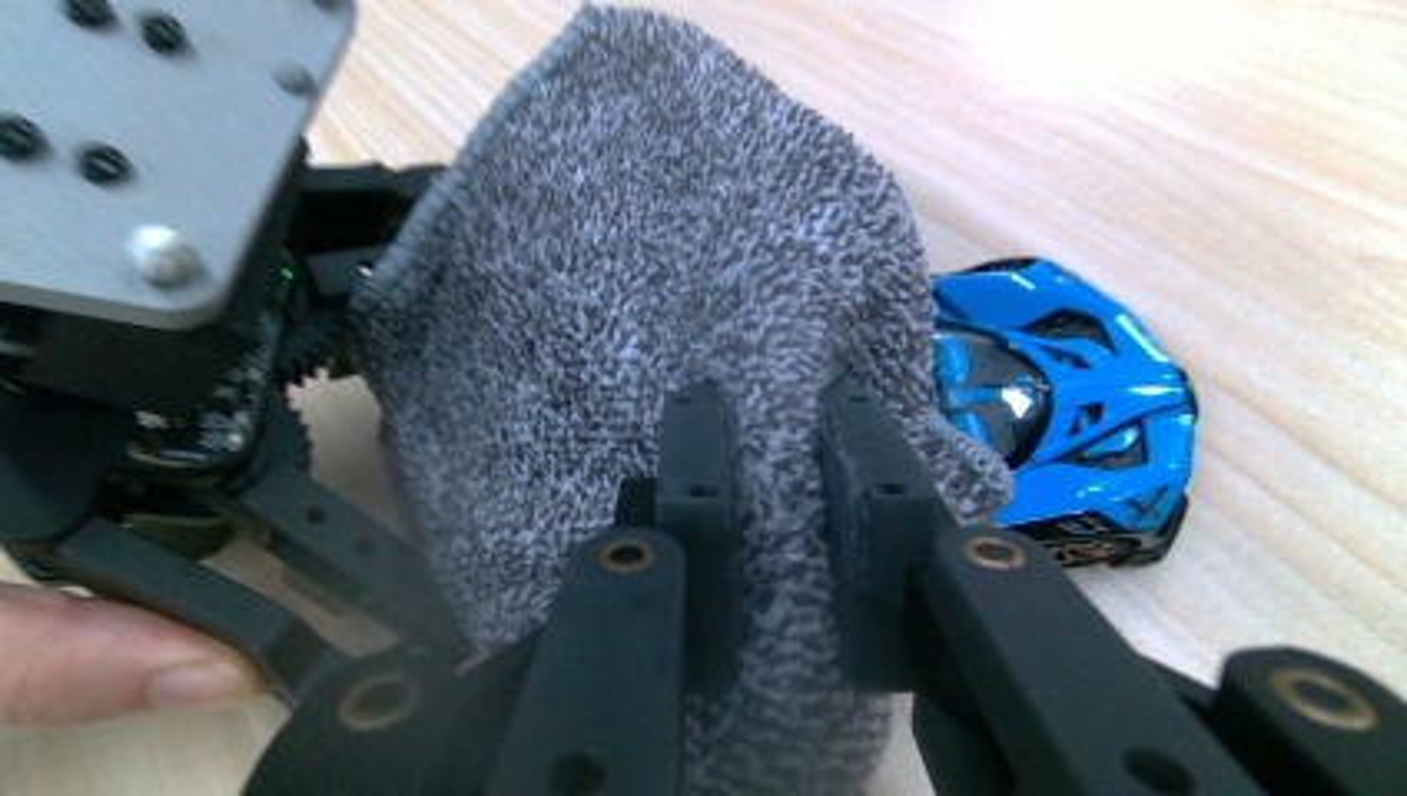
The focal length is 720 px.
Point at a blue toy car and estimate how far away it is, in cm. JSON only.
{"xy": [1070, 406], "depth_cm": 15.0}
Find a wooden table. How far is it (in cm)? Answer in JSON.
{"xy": [1196, 134], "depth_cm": 19.7}
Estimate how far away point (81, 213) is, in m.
0.079
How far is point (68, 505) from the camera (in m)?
0.105
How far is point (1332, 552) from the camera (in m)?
0.146
